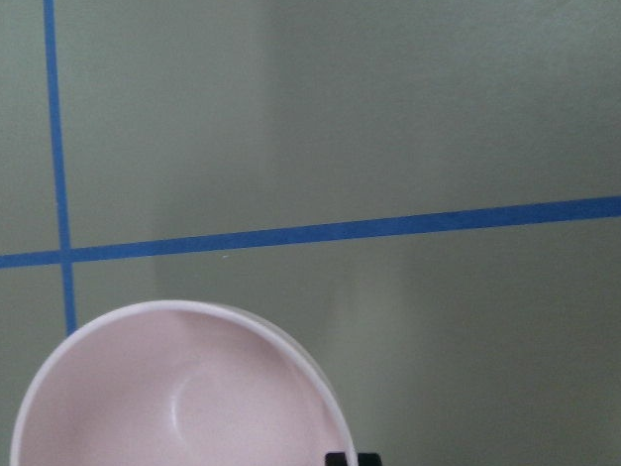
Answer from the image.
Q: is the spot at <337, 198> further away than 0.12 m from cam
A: yes
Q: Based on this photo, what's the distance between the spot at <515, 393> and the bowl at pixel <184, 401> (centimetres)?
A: about 16.6 cm
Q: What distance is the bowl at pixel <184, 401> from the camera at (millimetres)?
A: about 204 mm
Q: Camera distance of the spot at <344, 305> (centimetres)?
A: about 26.6 cm
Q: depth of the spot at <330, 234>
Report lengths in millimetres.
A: about 269 mm
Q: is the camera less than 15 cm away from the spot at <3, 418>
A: no
